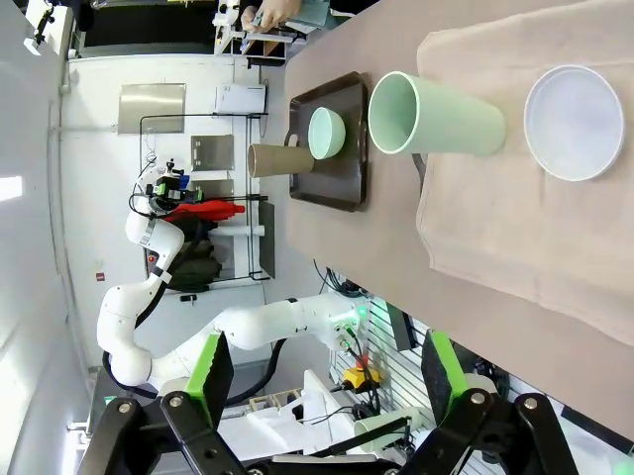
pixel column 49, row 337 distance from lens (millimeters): 2835
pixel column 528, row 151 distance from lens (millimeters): 364
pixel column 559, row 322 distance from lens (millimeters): 349
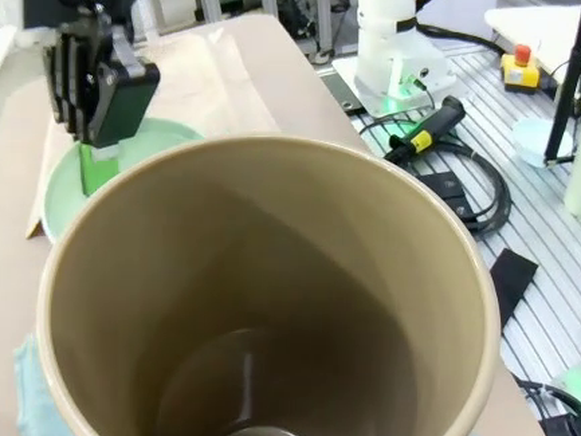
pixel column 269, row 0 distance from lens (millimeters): 2251
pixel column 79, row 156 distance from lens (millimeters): 298
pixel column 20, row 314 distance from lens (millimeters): 511
